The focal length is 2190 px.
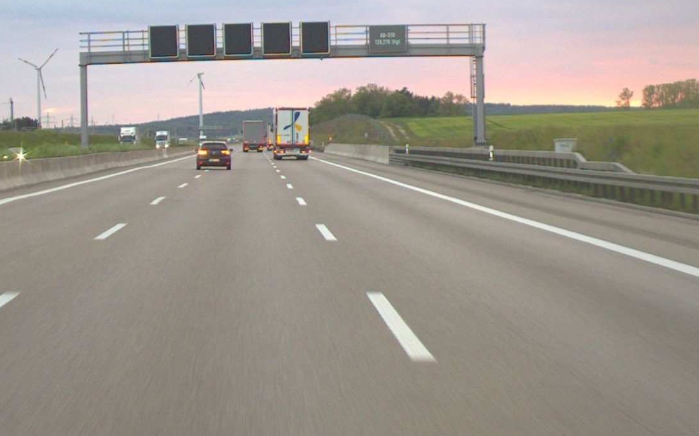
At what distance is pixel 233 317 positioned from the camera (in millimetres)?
18367

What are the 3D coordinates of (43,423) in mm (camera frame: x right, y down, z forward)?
(-1613, 1078, 11520)

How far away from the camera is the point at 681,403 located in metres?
12.8

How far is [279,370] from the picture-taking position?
1424 cm

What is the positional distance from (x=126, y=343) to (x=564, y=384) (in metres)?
3.81

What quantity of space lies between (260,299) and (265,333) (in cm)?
316

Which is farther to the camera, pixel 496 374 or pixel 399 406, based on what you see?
pixel 496 374

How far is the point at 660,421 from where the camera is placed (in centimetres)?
1197

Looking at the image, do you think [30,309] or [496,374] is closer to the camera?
[496,374]

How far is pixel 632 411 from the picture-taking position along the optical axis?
12334mm

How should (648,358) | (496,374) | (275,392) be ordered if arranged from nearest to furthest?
(275,392)
(496,374)
(648,358)

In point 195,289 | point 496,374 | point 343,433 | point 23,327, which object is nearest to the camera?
point 343,433

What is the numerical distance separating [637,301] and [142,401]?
892cm

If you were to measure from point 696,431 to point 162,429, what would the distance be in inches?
110

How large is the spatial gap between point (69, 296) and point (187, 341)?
4.59m

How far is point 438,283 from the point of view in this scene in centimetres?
2277

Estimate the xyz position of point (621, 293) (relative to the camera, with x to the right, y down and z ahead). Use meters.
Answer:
(2.66, 0.73, 21.51)

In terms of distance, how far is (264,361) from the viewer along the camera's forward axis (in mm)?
14787

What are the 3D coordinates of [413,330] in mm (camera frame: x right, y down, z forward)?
(508, 881, 17260)

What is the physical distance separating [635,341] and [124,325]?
4.04m

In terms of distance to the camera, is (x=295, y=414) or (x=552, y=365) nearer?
(x=295, y=414)

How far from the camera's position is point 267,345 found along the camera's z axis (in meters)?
16.1

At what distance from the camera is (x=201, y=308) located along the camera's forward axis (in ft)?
62.6
